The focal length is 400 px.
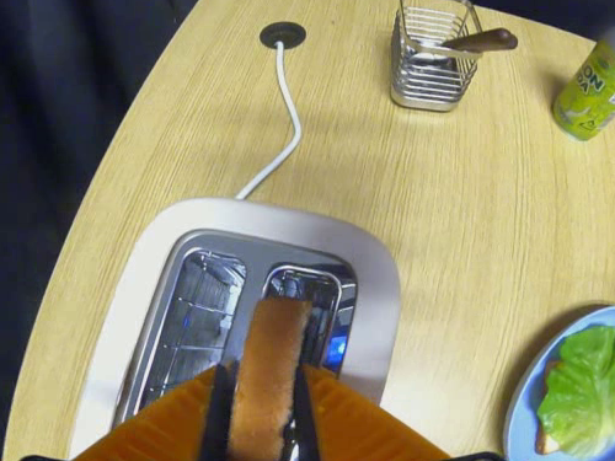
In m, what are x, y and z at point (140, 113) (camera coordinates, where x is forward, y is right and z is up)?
(0.401, -0.182, 0.148)

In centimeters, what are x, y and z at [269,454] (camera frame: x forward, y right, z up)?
(10.2, -0.9, -7.6)

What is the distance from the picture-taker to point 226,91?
0.40 metres

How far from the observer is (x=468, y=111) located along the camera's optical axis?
38.4 centimetres

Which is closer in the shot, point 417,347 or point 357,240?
point 357,240

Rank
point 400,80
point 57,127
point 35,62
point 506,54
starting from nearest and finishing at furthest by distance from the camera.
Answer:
1. point 400,80
2. point 506,54
3. point 35,62
4. point 57,127

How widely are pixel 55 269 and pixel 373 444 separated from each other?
1.212 feet

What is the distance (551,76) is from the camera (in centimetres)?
39.8

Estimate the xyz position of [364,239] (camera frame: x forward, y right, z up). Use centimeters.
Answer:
(17.3, 2.5, -0.4)

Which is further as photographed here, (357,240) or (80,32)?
(80,32)

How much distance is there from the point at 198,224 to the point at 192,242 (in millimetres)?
10

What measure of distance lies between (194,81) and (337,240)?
33.6 cm

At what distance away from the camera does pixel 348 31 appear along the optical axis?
0.43m

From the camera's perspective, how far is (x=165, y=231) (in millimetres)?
187

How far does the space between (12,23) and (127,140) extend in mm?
403

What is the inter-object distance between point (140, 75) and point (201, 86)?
46.0cm

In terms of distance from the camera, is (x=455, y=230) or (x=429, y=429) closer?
(x=429, y=429)

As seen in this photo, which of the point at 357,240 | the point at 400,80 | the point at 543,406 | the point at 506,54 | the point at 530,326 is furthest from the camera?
the point at 506,54

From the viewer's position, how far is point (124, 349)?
16.8 cm

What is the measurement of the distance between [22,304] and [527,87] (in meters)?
0.90

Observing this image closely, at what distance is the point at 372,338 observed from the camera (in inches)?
6.24

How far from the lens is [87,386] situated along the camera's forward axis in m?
0.16

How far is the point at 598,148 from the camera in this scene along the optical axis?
14.29 inches
